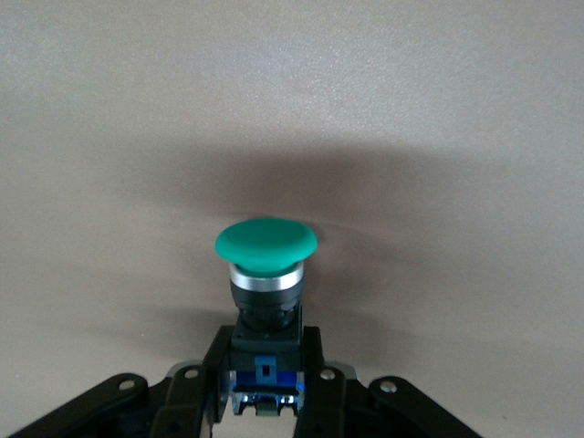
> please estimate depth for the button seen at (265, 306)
Depth: 13.2 cm.
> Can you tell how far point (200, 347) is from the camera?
It's 18.1 cm away.
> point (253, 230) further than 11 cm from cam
Yes
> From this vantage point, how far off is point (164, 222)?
I'd say 16.7 cm.
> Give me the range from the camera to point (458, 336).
I'd say 16.4 cm.
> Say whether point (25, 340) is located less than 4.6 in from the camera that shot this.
No
